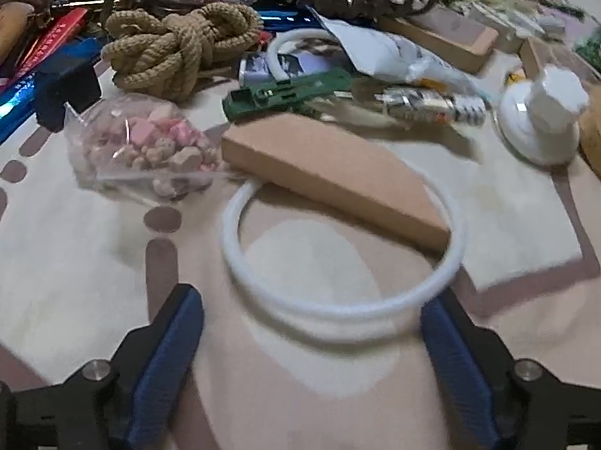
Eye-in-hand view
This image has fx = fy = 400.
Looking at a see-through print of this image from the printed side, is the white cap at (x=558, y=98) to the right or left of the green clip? Right.
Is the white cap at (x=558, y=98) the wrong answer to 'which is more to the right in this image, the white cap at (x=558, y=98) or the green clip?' No.
